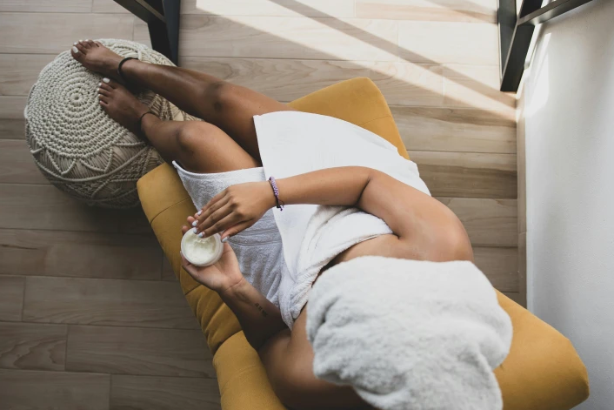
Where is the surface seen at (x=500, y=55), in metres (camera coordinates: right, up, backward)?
(0.66, 0.51, -1.72)

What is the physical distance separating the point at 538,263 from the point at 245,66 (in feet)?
3.72

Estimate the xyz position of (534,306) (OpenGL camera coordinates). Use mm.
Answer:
(704, -315, -1564)

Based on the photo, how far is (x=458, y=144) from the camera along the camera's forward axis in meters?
1.70

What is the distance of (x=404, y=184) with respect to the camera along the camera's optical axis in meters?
1.05

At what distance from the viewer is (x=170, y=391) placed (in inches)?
62.8

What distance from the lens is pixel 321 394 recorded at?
3.05ft

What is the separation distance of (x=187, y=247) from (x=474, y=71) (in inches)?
47.7

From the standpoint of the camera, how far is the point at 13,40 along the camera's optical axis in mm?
1774

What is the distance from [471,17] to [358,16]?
387 millimetres

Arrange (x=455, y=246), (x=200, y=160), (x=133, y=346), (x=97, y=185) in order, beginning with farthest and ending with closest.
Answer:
(x=133, y=346) > (x=97, y=185) > (x=200, y=160) > (x=455, y=246)

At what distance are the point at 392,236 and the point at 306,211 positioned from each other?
21 cm

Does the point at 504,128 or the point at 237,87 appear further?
the point at 504,128

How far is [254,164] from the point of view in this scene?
119 cm

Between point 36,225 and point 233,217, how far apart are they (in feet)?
3.44

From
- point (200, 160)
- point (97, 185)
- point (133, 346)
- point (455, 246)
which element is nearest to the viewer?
point (455, 246)

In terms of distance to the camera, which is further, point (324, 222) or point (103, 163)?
point (103, 163)

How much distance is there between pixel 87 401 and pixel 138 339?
250mm

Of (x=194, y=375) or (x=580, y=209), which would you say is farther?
(x=194, y=375)

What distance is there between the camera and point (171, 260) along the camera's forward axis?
128 cm

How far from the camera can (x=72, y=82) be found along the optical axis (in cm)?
134

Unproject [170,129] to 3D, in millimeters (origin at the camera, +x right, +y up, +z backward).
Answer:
(-338, 186, -1253)

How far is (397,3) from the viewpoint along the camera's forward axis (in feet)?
5.79
